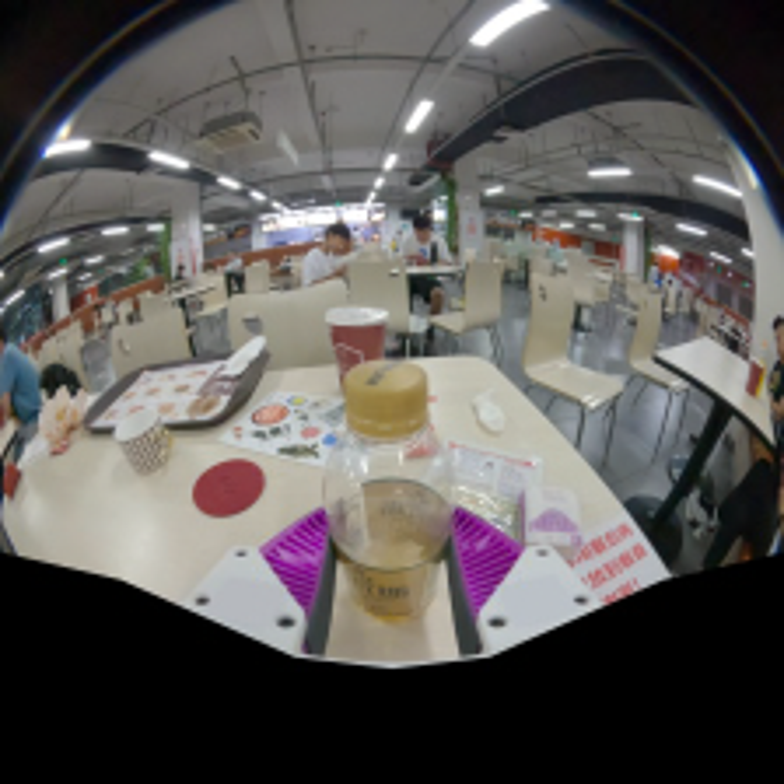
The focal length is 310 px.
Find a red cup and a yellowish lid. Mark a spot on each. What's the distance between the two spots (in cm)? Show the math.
Red cup: at (358, 337), depth ≈ 40.1 cm
Yellowish lid: at (383, 397), depth ≈ 8.7 cm
Gap in the image plane ≈ 8.4 cm
Depth gap = 40.1 − 8.7 = 31.4 cm
Total distance = √(gap in the image plane² + depth gap²) = √(8.4² + 31.4²) = 32.5 cm
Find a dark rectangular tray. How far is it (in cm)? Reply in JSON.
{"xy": [253, 372], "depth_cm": 48.6}
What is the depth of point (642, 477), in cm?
119.9
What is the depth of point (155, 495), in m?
0.26
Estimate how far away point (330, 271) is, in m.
2.27
